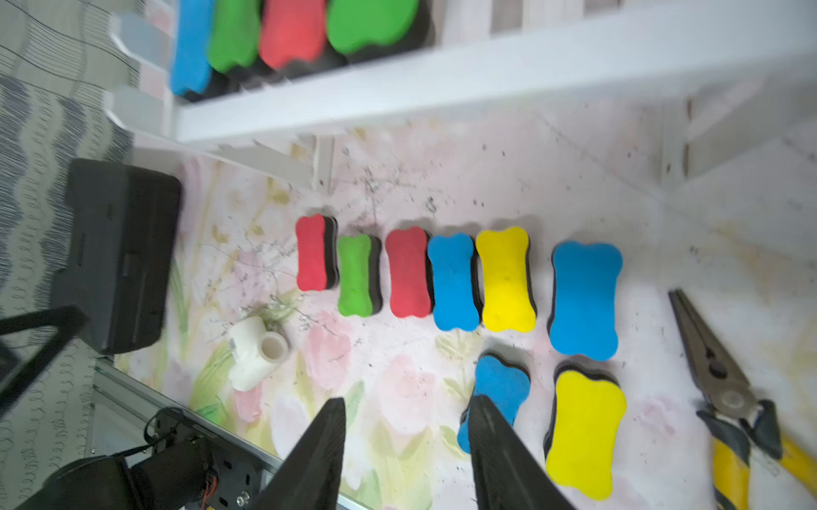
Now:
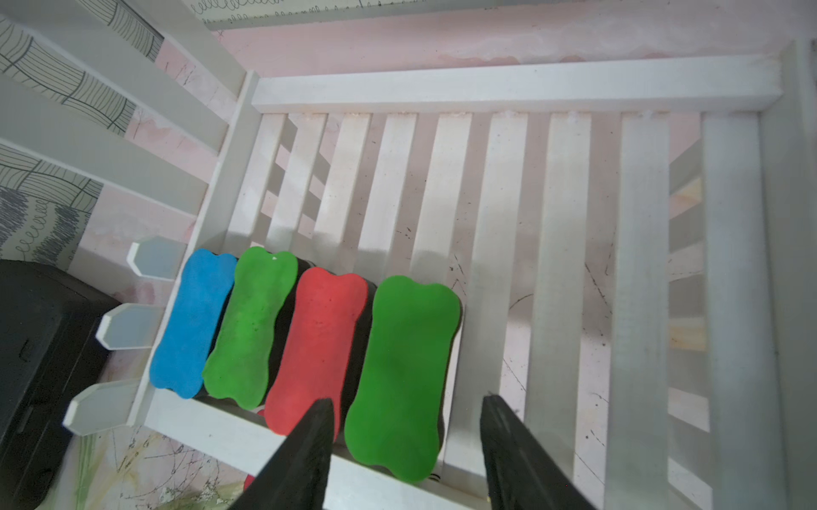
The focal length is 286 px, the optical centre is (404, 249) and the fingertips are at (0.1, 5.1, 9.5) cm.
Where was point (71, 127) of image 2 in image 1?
out of view
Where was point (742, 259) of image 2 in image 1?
out of view
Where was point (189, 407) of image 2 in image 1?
[207, 110]
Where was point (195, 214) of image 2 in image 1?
out of view
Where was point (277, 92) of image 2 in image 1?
out of view
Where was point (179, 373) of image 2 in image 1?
[191, 73]
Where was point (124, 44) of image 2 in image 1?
out of view
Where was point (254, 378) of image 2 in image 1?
[247, 31]
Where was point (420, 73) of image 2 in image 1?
out of view
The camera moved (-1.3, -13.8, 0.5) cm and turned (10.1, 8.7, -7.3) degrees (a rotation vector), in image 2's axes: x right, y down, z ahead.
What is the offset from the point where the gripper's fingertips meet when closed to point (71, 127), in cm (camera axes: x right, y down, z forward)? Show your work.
Match in image 1: out of view, so can't triangulate
Depth ≈ 11.9 cm
Right of the camera ≈ -13.9 cm
Down from the camera ≈ -4.8 cm
From the fingertips = (right, down, depth) − fingertips = (-13.9, -4.8, 11.9) − (0.1, 5.1, 9.5) = (-14.0, -9.9, 2.4) cm
Between the fingers? no
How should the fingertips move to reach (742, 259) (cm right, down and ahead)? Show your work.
Match in image 1: out of view, so can't triangulate
Depth ≈ 11.3 cm
Right of the camera = (x − centre x) × depth / focal length = (742 − 404) × 11.3 / 286 = 13.4 cm
Down from the camera = (y − centre y) × depth / focal length = (259 − 249) × 11.3 / 286 = 0.4 cm
From the fingertips = (right, down, depth) − fingertips = (13.4, 0.4, 11.3) − (0.1, 5.1, 9.5) = (13.3, -4.7, 1.8) cm
Between the fingers? no
